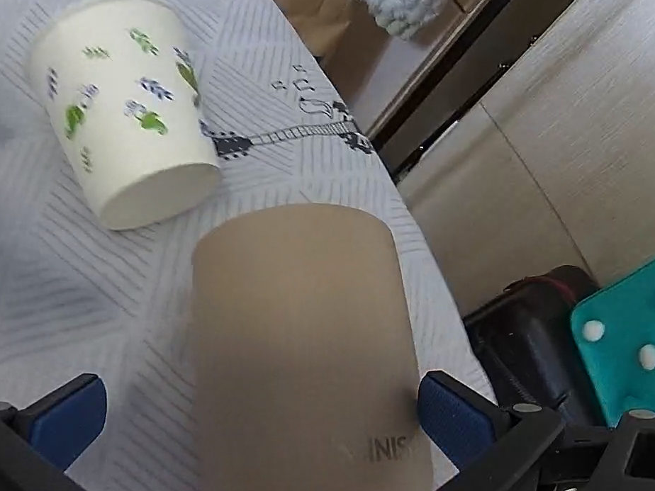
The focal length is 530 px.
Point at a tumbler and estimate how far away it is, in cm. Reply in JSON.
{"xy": [301, 334], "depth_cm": 13.3}
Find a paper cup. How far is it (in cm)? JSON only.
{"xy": [127, 114], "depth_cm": 17.9}
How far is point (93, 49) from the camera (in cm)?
18.1
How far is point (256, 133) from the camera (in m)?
0.267
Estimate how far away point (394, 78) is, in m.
1.000
